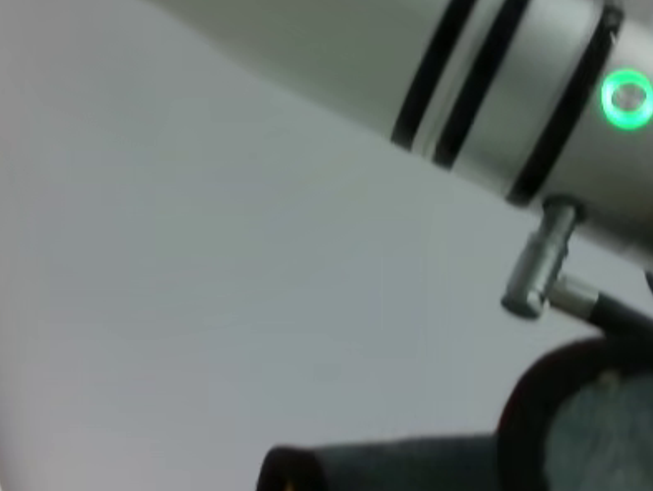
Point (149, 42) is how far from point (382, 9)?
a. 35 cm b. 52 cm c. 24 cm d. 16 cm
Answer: a
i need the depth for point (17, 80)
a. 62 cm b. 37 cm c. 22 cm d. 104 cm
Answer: a
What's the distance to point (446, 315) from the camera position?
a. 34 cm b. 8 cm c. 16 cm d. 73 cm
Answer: d
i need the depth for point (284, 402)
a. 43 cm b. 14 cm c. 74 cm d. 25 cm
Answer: c
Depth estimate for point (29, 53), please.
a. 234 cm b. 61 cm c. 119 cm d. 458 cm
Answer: b
